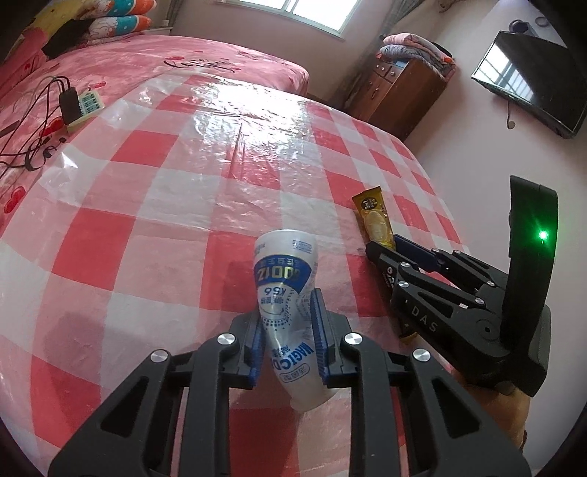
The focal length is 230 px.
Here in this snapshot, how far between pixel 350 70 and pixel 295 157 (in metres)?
2.46

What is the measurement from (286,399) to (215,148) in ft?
0.72

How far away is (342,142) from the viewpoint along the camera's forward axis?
0.32 metres

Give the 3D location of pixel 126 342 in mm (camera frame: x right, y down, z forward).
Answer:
(-89, 56, 88)

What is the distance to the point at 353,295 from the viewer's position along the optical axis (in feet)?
0.54

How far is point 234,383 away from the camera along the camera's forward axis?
6.3 centimetres

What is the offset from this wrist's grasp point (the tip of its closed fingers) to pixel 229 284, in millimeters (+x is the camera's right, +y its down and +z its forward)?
(-37, -7, 3)

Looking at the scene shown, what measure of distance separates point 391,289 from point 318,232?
0.08m

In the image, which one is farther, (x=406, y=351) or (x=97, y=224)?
(x=406, y=351)

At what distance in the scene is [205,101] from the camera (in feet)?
0.84

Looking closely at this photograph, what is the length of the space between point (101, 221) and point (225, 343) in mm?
128

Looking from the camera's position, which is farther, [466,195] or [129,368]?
[466,195]

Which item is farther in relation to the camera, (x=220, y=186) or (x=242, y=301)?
(x=220, y=186)

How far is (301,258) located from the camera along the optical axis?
106 mm

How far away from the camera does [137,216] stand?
13.2 centimetres

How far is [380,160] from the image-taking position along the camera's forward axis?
34.6cm

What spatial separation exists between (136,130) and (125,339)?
8.11 inches

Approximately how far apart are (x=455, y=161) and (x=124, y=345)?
125.1cm

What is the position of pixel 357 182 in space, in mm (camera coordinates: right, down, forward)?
(84, -72, 267)

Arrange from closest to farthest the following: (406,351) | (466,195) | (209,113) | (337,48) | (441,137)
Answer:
1. (406,351)
2. (209,113)
3. (466,195)
4. (441,137)
5. (337,48)

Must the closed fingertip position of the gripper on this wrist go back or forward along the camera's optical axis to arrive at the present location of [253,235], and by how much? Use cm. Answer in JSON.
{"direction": "forward", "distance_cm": 3.1}

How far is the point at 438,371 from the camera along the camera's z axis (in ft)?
0.17

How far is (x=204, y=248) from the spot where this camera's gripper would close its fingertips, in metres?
0.06

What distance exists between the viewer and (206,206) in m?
0.16

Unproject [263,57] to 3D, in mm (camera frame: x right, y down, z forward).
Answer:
(-165, -1114, 1037)

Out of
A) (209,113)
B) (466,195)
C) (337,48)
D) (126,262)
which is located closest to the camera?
(126,262)

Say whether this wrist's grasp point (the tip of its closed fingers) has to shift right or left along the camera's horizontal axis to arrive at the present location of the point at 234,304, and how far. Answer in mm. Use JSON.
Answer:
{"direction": "left", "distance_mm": 33}
